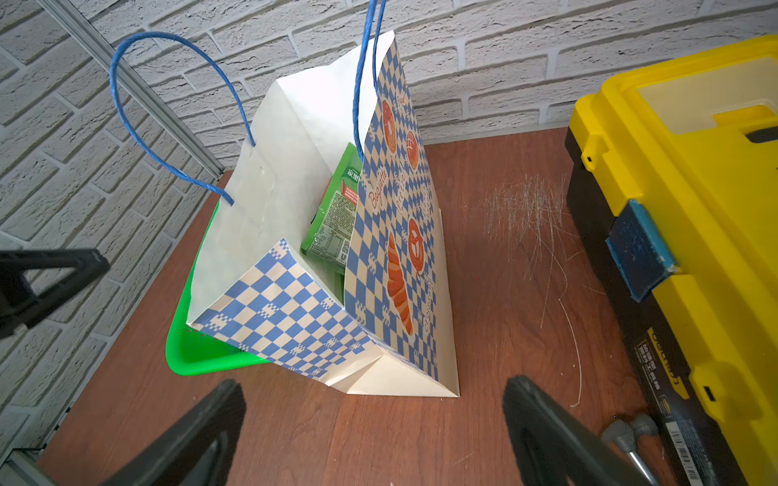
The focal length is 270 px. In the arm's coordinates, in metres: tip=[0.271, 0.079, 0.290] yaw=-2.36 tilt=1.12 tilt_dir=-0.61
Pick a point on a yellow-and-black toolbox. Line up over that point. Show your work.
Yellow-and-black toolbox: at (695, 169)
Spot straight below the gripper: (463, 436)
Error right in the image ≈ 0.209 m
Error up in the image ≈ 0.145 m
Image right, in the arm's axes = (cos(yaw), sin(yaw)) = (cos(-2.36), sin(-2.36)) = (-0.710, -0.704)
Image up, in the arm's axes = (-sin(yaw), cos(yaw)) = (0.704, -0.710)
Move = error right × image right + error up × image up = 0.209 × (-0.710, -0.704) + 0.145 × (0.704, -0.710) = (-0.046, -0.250) m
Target = tip + move = (0.271, 0.079) + (-0.046, -0.250) = (0.225, -0.171) m
Distance to move = √((-0.046)² + (-0.250)²) = 0.254 m
Lined up before moving (within 0.02 m)? 0.254 ≥ 0.02, so no
